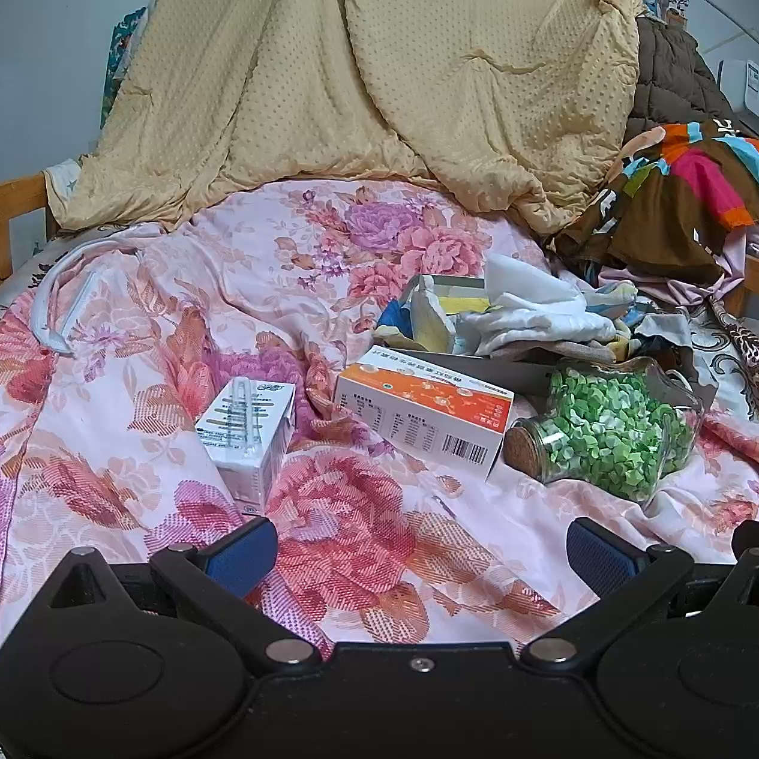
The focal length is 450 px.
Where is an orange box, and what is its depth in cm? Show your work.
Pixel: (423, 414)
Edge pixels: (339, 378), (503, 437)
Size in pixels = sqrt((503 - 339)^2 + (437 - 378)^2) = 174 px
Real size ≈ 12.1 cm
Depth = focal length * real size / size in pixels = 450 * 12.1 / 174 = 31.3 cm
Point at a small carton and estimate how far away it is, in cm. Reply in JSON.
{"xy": [249, 432], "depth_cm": 25.0}
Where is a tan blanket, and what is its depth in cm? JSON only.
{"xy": [369, 96], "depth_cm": 76.0}
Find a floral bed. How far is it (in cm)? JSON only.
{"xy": [135, 372], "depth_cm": 21.7}
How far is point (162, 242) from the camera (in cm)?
39.7
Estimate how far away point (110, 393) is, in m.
0.20
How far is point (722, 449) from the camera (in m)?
0.38
